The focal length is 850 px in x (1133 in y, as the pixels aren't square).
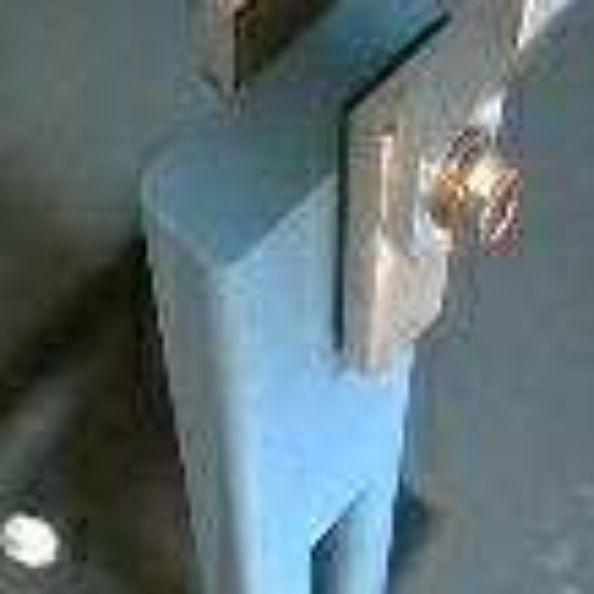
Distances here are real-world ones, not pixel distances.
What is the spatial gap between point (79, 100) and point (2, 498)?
8.5cm

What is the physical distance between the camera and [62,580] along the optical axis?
0.22 meters

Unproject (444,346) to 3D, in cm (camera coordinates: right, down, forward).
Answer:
(5.4, 1.4, 31.6)

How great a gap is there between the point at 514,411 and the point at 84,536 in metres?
0.18

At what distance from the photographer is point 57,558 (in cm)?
22.4

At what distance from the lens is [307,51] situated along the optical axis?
0.15 m

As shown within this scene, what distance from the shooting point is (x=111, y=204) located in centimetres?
24.5

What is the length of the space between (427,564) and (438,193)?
20.3 cm

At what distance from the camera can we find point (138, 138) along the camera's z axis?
0.824 feet

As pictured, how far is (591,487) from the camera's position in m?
0.36

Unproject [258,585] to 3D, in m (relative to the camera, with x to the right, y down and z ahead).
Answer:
(-0.008, 0.045, 0.171)

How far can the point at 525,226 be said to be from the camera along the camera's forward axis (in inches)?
13.49

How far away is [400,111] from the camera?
12.7cm

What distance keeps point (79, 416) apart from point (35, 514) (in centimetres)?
2.3

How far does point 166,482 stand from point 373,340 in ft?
0.38

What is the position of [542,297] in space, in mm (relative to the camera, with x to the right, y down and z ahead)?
(99, 1, 347)

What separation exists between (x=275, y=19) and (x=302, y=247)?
30mm

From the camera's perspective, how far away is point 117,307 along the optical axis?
239 mm
